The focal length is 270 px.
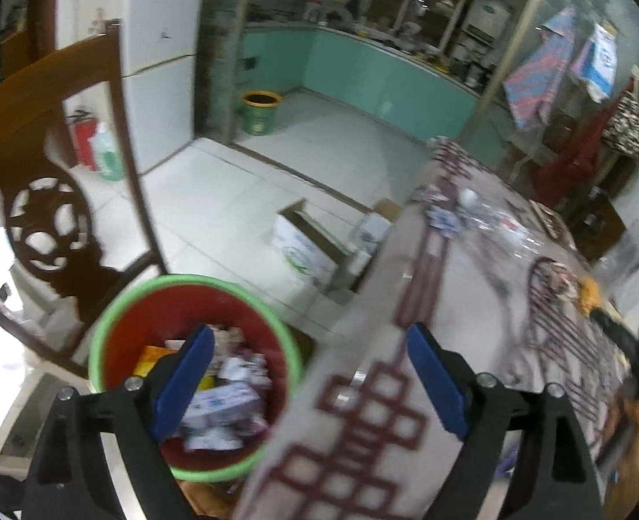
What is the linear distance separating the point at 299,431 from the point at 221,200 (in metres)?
1.303

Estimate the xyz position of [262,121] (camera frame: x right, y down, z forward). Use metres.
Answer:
(-0.390, -0.949, 1.666)

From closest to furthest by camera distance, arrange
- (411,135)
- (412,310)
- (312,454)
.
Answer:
1. (312,454)
2. (412,310)
3. (411,135)

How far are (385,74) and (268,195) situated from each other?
1.739 meters

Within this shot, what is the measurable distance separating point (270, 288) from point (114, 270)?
707 mm

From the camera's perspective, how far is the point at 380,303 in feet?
0.927

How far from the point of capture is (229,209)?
128.9cm

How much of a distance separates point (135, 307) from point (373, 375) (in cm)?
28.5

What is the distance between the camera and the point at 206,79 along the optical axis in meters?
1.300

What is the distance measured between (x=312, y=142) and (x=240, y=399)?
184.9cm

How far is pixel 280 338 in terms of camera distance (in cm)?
30.2

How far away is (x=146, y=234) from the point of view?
1.533 feet

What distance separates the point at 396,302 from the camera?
281 millimetres

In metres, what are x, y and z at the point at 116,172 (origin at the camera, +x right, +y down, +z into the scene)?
(-1.153, -0.492, 1.168)

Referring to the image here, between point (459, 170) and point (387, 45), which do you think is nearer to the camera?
point (459, 170)

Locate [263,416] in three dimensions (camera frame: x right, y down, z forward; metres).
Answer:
(-0.084, 0.243, 0.365)

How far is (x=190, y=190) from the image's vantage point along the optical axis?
1298 mm

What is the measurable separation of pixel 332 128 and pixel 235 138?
0.833 m

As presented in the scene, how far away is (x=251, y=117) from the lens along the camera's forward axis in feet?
5.355

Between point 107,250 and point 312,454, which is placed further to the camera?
point 107,250

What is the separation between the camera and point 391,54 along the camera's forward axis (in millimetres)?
1872

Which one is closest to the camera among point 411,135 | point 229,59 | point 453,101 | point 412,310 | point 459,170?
point 412,310

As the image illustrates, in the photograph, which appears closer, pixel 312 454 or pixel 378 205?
pixel 312 454
